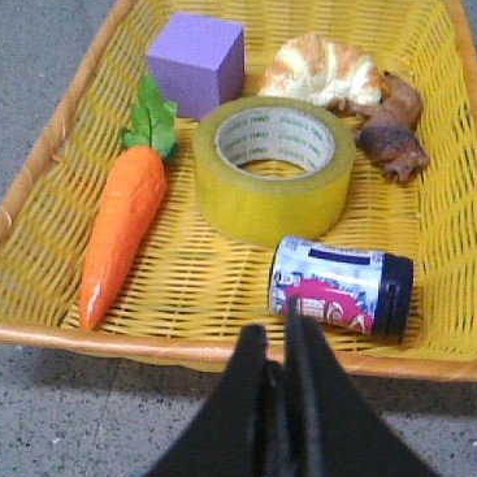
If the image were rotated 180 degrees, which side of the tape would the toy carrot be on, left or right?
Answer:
Right
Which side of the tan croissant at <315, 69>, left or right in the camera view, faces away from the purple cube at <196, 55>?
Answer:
Right
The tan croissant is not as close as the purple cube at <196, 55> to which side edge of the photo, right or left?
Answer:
Left
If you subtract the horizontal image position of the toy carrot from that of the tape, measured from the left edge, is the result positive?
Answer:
Yes
